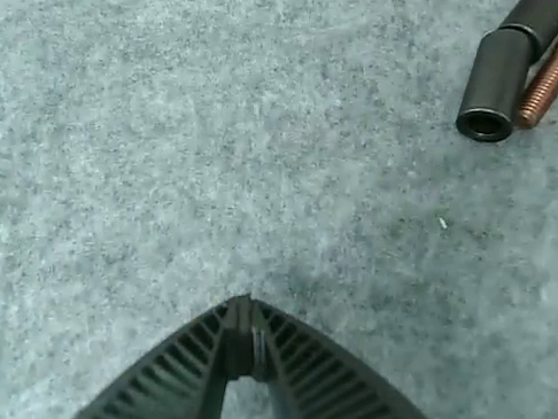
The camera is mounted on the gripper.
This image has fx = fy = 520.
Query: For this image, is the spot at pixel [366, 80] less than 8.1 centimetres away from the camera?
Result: no
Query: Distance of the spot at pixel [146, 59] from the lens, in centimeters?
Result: roughly 19.7 centimetres
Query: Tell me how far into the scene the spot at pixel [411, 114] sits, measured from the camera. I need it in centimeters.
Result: roughly 18.4 centimetres
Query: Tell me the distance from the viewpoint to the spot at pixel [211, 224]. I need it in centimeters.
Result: roughly 17.3 centimetres
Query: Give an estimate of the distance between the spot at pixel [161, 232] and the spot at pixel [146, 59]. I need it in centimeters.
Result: roughly 7.0 centimetres
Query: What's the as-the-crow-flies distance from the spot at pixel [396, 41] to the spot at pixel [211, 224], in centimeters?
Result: roughly 9.7 centimetres
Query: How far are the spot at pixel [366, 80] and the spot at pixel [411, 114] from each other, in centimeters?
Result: roughly 2.1 centimetres
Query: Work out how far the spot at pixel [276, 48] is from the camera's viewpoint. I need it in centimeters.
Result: roughly 19.6 centimetres
